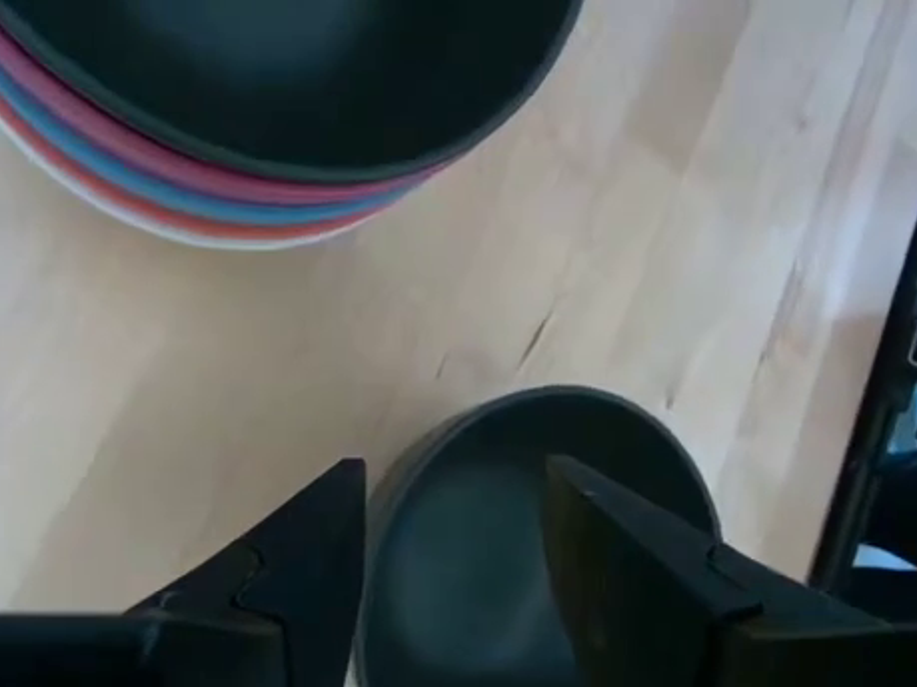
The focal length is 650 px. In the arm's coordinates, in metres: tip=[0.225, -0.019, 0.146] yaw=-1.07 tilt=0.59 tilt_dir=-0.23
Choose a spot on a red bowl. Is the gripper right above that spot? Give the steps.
Red bowl: pixel (124, 142)
Spot straight below the gripper: (252, 442)
Gap right in the image ≈ -0.052 m
Gap up in the image ≈ 0.068 m
Image right, in the arm's axes = (cos(yaw), sin(yaw)) = (cos(-1.07), sin(-1.07)) = (0.480, -0.877)
Image up, in the arm's axes = (-sin(yaw), cos(yaw)) = (0.877, 0.480)
Move = gap right * image right + gap up * image up = -0.052 * (0.480, -0.877) + 0.068 * (0.877, 0.480) = (0.035, 0.078) m
Target = tip + move = (0.225, -0.019) + (0.035, 0.078) = (0.260, 0.059) m
Length of the move = sqrt(0.035^2 + 0.078^2) = 0.085 m
Lined up (within 0.02 m)? 0.085 >= 0.02, so no
